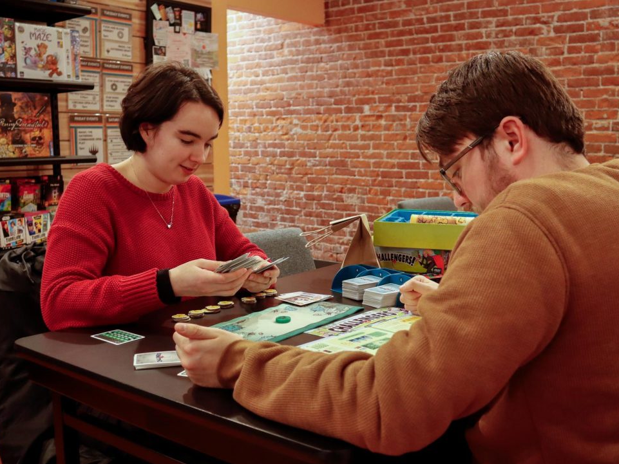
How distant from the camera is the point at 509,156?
1.09 metres

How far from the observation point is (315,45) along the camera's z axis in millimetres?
6425

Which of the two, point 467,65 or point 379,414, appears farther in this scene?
point 467,65

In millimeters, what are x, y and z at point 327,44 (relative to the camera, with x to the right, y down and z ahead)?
(181, -1859, 6357)

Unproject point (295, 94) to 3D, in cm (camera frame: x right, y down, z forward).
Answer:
(-14, -141, 658)

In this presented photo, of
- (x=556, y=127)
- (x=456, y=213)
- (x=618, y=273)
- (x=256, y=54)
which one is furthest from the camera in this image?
(x=256, y=54)

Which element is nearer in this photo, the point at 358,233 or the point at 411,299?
the point at 411,299

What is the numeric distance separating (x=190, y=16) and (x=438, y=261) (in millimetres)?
3612

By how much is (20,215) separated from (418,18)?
3775 mm

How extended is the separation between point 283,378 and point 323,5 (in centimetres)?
590

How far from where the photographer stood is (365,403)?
2.93 feet

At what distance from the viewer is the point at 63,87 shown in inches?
144

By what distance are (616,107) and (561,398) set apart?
176 inches

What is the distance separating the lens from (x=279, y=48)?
6.70 meters

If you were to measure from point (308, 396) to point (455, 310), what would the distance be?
0.89 ft

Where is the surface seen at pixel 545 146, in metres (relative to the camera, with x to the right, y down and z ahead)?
(0.41, -0.15, 1.08)

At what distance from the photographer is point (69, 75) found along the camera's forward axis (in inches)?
144

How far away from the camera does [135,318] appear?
162cm

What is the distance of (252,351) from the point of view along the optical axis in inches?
42.2

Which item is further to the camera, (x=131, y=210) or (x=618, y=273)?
(x=131, y=210)

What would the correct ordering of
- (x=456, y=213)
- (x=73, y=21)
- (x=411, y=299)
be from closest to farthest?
1. (x=411, y=299)
2. (x=456, y=213)
3. (x=73, y=21)

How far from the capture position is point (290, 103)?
21.8 feet

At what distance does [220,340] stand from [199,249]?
960 millimetres
